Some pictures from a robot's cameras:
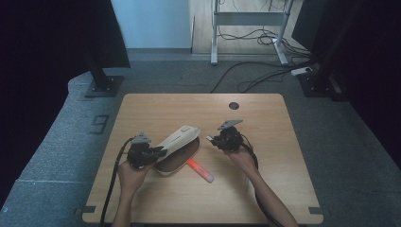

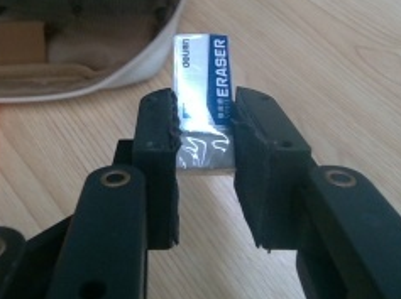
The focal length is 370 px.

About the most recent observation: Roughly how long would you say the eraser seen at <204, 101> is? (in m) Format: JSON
{"value_m": 0.035}
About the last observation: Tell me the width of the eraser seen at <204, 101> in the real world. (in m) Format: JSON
{"value_m": 0.014}
